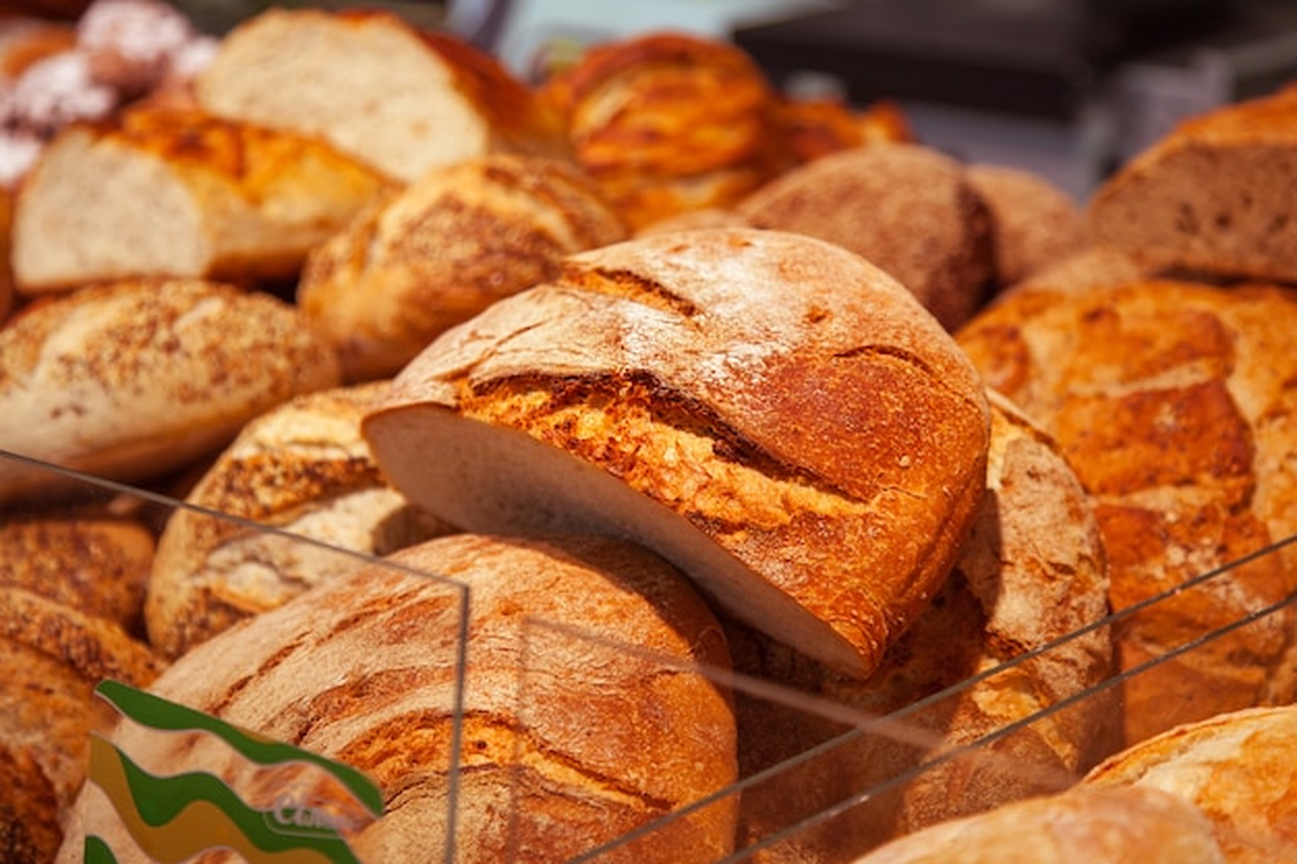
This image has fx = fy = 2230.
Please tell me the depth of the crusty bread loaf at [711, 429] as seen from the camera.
about 0.776 m
